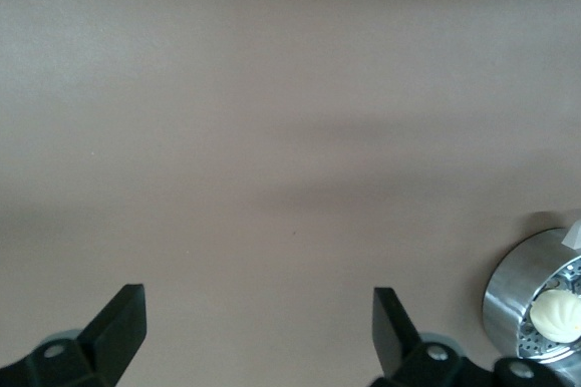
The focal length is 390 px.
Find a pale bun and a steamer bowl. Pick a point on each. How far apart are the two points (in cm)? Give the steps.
Pale bun: pixel (559, 314), depth ≈ 57.3 cm
Steamer bowl: pixel (513, 299), depth ≈ 53.9 cm
Difference in the image plane ≈ 9.6 cm
Depth difference = 57.3 - 53.9 = 3.4 cm
Total distance = sqrt(difference in the image plane^2 + depth difference^2) = sqrt(9.6^2 + 3.4^2) = 10.2 cm
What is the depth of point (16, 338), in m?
0.508
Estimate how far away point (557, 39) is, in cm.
53.4
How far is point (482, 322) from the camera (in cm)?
61.0
